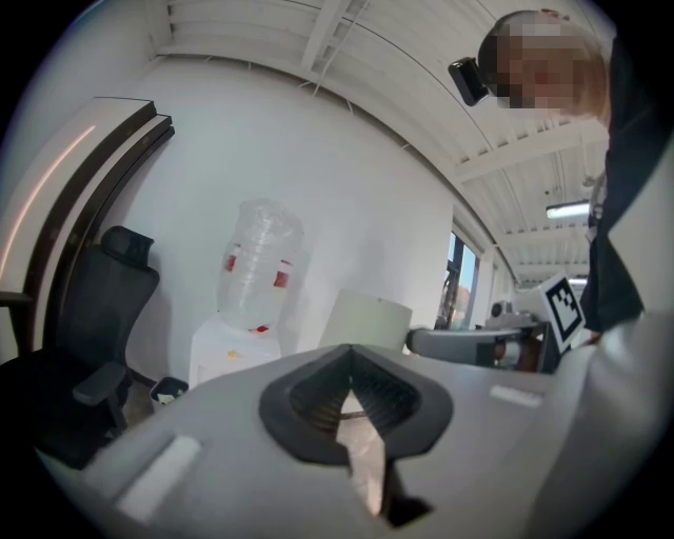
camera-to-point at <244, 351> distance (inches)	16.3
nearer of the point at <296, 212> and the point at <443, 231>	point at <296, 212>
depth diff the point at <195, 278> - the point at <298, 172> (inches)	-10.1
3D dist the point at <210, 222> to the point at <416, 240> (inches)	60.6
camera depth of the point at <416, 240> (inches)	53.1
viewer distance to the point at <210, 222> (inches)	28.2
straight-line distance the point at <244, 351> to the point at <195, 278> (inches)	23.3
